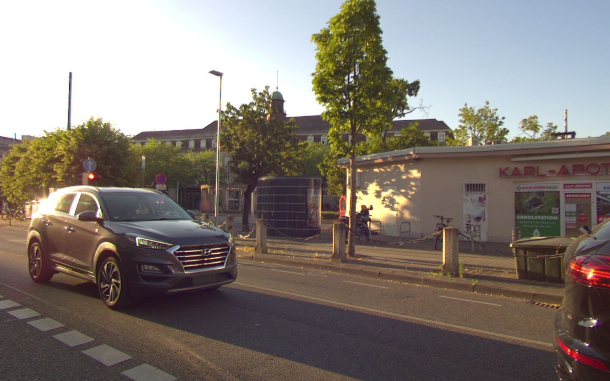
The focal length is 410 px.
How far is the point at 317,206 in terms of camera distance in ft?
60.2

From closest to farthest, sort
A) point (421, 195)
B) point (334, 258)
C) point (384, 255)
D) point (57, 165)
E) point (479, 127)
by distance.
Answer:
point (334, 258) → point (384, 255) → point (421, 195) → point (57, 165) → point (479, 127)

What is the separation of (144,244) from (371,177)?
1743cm

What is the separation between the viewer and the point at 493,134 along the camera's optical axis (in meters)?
34.6

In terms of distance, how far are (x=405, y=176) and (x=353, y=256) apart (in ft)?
29.8

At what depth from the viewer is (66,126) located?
29025mm

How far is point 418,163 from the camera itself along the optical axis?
19.0 metres

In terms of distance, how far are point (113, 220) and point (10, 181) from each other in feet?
145

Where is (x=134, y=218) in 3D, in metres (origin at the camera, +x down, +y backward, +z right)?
(0.47, -6.98, -2.98)

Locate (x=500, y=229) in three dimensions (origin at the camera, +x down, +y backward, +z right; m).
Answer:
(1.58, -17.66, 8.06)

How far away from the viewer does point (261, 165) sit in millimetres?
24835

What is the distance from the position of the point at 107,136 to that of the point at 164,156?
49.0 m

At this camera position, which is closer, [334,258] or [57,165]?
[334,258]

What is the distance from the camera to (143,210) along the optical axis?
6.80 metres

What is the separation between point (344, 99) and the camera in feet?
36.2

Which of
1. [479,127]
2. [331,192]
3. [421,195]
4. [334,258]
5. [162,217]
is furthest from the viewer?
[331,192]

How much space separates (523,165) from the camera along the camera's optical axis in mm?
17337

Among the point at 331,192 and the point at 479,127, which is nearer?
the point at 479,127

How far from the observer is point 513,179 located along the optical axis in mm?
17515

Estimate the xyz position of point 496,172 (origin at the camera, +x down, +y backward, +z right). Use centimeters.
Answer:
(-73, -1780, 800)

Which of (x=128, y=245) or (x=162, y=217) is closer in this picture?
(x=128, y=245)

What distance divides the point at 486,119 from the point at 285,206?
74.6ft

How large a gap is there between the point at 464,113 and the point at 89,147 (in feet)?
92.4
